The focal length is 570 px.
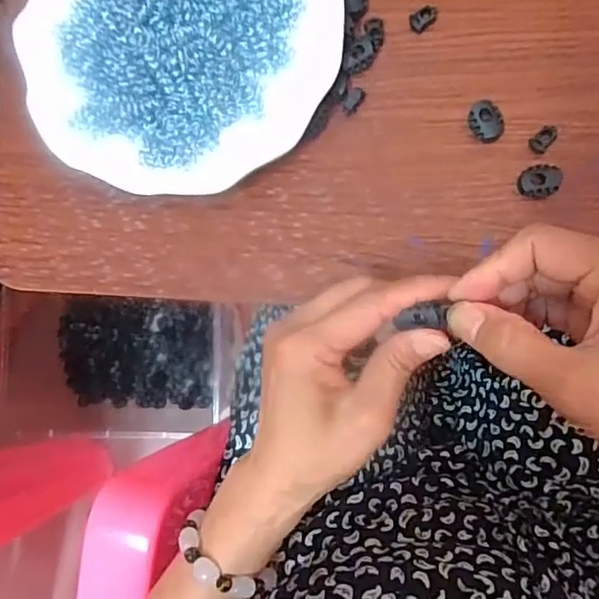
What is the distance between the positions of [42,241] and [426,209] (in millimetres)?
241

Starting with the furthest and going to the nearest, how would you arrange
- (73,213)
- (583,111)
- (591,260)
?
1. (73,213)
2. (583,111)
3. (591,260)

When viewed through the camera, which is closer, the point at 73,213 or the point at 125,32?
the point at 125,32

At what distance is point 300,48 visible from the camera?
0.331m

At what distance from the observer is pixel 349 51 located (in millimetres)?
332

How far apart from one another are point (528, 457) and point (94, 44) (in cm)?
39.4

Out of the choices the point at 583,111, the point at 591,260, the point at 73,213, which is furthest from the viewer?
the point at 73,213

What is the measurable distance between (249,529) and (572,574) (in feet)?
0.711

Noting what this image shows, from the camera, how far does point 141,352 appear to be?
899 millimetres

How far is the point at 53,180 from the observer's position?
0.370m

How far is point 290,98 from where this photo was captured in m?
0.331

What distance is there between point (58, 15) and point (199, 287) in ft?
0.579

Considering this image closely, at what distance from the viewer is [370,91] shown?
339 millimetres

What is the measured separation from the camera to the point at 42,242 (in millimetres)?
370

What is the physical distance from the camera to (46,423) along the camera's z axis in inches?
33.77

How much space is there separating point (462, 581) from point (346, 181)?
243mm

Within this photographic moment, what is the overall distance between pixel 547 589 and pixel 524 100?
284mm

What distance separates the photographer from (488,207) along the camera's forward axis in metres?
0.325

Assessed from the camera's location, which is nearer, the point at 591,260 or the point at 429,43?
the point at 591,260

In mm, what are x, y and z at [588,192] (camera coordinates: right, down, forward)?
(160, -59, 308)

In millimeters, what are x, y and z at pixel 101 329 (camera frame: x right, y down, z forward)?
(-303, 48, 890)

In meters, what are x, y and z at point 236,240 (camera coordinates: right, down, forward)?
(-0.038, -0.036, 0.349)

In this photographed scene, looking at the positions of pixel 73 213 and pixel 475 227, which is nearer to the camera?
pixel 475 227
